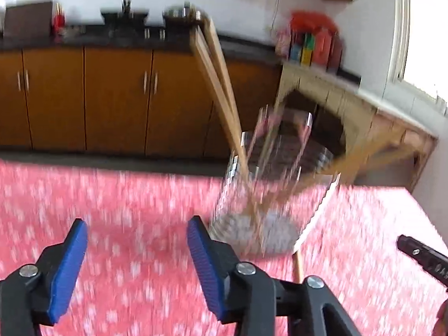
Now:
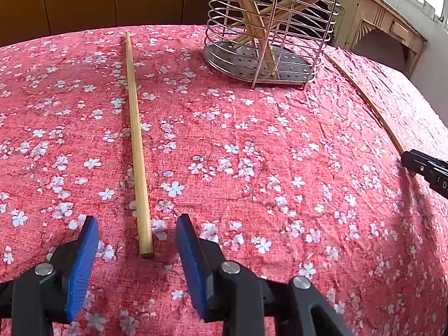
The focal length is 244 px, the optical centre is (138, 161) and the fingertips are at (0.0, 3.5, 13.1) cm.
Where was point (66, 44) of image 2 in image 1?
[101, 190]
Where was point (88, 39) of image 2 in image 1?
[120, 189]
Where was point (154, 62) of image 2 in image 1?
[169, 230]
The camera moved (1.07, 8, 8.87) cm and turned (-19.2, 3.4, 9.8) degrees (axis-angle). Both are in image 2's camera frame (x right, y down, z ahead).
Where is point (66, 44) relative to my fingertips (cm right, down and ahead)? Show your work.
In image 1: (101, 190)
Lens distortion: too large to triangulate
Depth ~ 27.6 cm
Right of the camera ~ -9.1 cm
Down from the camera ~ -15.0 cm
From the fingertips = (right, down, depth) - fingertips = (-9.1, -15.0, 27.6) - (0.0, 3.5, 13.1) = (-9.1, -18.5, 14.5) cm
Between the fingers? no
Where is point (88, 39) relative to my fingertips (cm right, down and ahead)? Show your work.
In image 1: (120, 189)
Lens distortion: too large to triangulate
Depth ~ 28.2 cm
Right of the camera ~ -6.4 cm
Down from the camera ~ -15.7 cm
From the fingertips = (right, down, depth) - fingertips = (-6.4, -15.7, 28.2) - (0.0, 3.5, 13.1) = (-6.4, -19.2, 15.1) cm
Between the fingers? no
